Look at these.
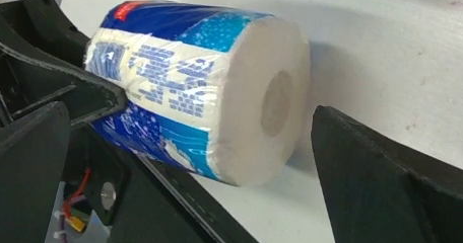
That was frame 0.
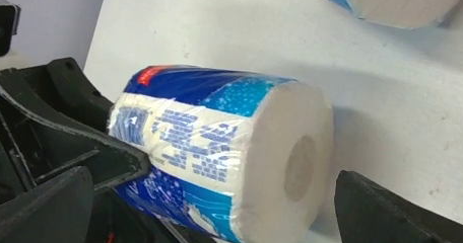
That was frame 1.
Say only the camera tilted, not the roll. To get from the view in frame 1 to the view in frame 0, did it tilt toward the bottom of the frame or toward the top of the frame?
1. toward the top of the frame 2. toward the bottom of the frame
2

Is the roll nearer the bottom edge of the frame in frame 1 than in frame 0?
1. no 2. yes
2

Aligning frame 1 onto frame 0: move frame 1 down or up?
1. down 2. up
2

